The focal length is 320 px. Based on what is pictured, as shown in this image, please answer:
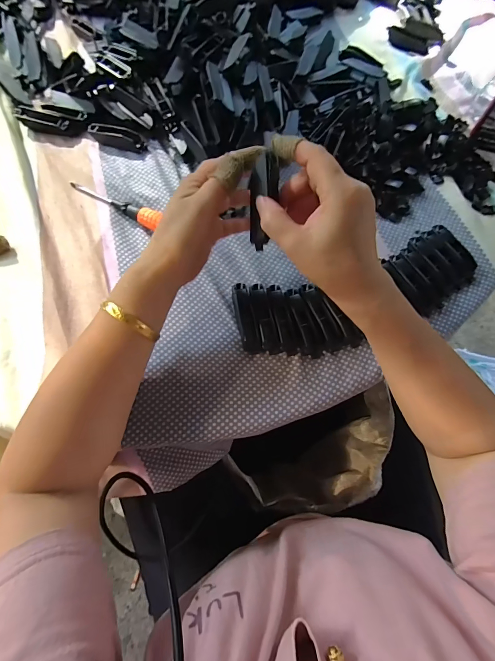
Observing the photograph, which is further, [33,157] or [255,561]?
[33,157]

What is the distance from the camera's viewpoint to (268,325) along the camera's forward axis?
32.3cm

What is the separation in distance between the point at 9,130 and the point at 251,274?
36.5 centimetres

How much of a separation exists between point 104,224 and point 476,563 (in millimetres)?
456

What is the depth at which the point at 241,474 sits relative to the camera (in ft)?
1.58

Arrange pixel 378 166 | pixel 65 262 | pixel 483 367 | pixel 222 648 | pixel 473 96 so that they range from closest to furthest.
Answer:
1. pixel 222 648
2. pixel 65 262
3. pixel 378 166
4. pixel 473 96
5. pixel 483 367

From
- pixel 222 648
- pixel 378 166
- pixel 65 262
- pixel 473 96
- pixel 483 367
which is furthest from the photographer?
pixel 483 367

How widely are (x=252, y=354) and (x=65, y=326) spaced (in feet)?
0.63

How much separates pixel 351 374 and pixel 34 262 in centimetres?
36.5

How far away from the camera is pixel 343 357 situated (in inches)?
13.03

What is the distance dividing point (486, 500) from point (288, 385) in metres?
0.17

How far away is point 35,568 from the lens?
0.19m

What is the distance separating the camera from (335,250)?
22.3 cm

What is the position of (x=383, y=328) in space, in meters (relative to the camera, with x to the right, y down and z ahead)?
(0.106, -0.002, 0.249)

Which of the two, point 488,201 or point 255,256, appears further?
point 488,201

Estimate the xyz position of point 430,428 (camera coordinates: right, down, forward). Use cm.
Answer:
(16.3, 8.7, 28.6)

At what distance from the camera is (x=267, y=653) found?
0.659 feet

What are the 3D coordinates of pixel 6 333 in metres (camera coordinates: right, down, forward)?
(-0.249, 0.003, 0.330)

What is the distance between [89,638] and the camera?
179mm

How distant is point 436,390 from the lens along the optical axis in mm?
266

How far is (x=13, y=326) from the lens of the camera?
13.10 inches

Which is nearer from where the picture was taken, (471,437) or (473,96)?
(471,437)

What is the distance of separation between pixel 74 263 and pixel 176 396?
0.617ft
